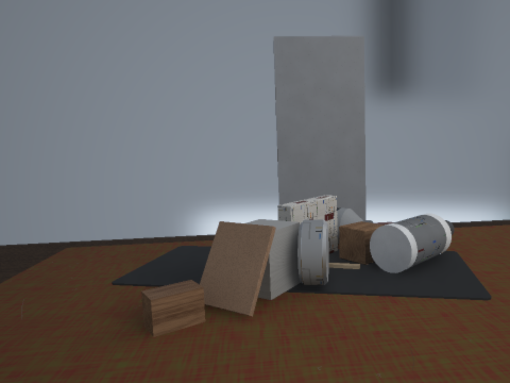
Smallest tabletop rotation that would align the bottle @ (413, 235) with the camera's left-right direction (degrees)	39
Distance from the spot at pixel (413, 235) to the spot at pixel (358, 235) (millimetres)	88
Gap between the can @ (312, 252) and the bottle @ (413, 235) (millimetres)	66
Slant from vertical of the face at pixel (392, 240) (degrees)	0
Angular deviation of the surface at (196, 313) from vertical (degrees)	0
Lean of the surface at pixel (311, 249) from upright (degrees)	19
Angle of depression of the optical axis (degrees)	6
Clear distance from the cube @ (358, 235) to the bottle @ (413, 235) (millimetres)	8
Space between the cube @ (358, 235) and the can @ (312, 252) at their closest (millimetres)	68
